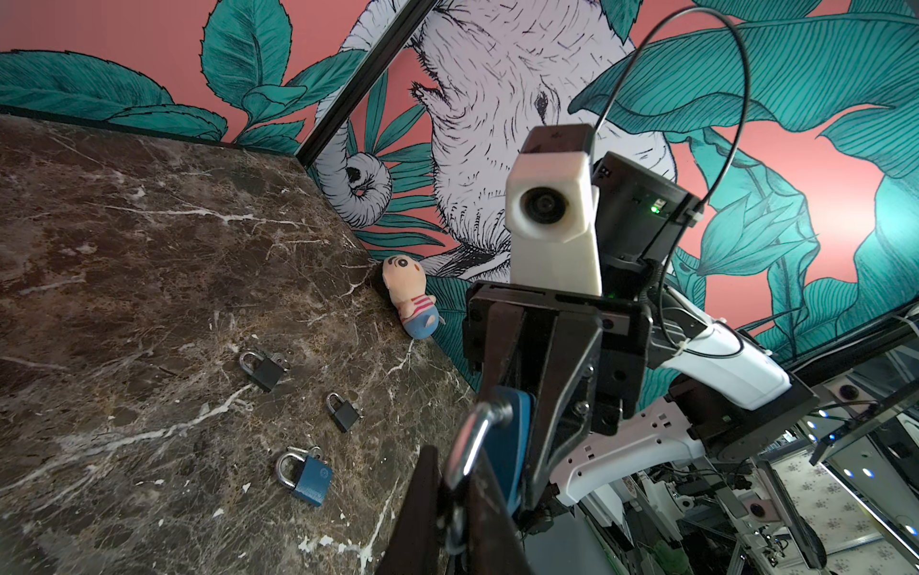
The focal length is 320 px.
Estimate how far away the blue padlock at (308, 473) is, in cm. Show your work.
Actual span ≈ 6.1 cm
Edges: (285, 452), (327, 490)
Span in the image = √((327 - 285)² + (490 - 452)²) = 57 px
Depth = focal length · actual span / span in the image = 320 · 6.1 / 57 = 34.2 cm
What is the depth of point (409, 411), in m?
0.55
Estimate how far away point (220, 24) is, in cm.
46.5
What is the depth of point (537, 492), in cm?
12.1
